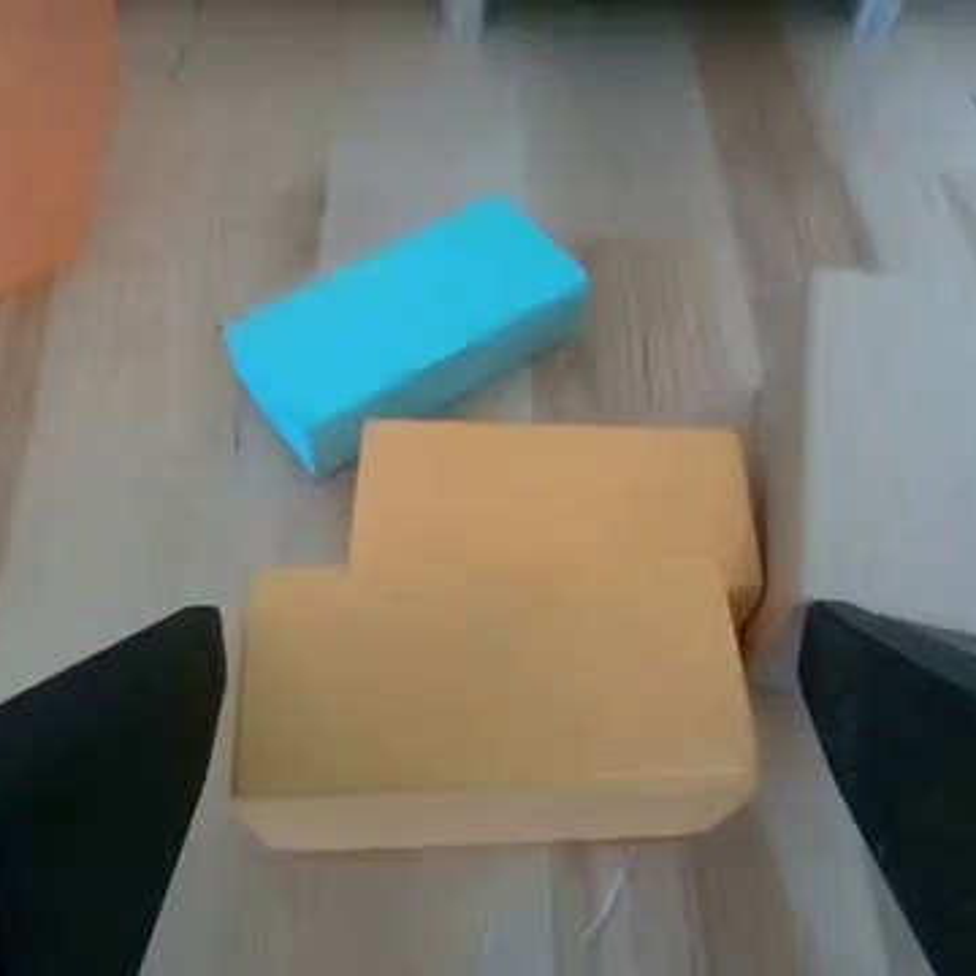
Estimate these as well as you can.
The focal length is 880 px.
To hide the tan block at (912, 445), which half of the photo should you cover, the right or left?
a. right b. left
a
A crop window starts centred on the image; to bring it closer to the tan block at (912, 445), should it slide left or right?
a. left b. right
b
